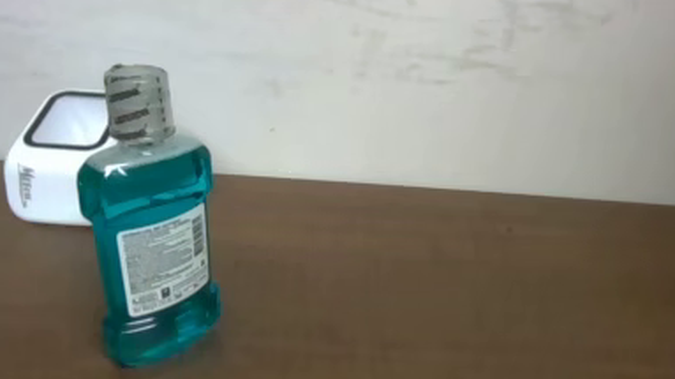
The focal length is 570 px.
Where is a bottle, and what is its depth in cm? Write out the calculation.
Location: (145, 180)
Endpoints: (138, 66), (156, 360)
Size in pixels = √((156 − 138)² + (360 − 66)²) = 295 px
Physical size ≈ 17.2 cm
Distance = focal length × physical size ÷ size in pixels = 570 × 17.2 ÷ 295 = 33.2 cm
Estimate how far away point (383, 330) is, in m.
0.403
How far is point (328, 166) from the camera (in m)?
0.635
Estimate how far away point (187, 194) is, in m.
0.326
